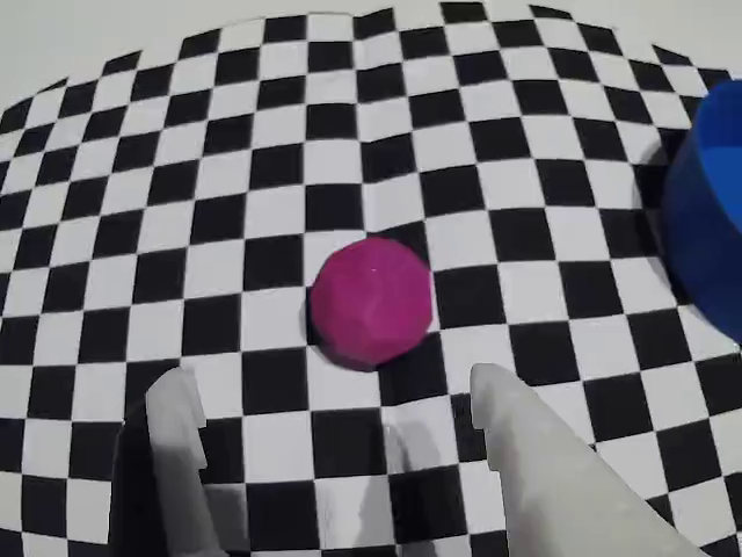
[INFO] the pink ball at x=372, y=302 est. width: 3.5 centimeters
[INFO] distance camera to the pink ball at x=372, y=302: 16.0 centimeters
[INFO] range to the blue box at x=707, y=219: 17.5 centimeters
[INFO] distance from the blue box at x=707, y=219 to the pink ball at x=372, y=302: 10.4 centimeters
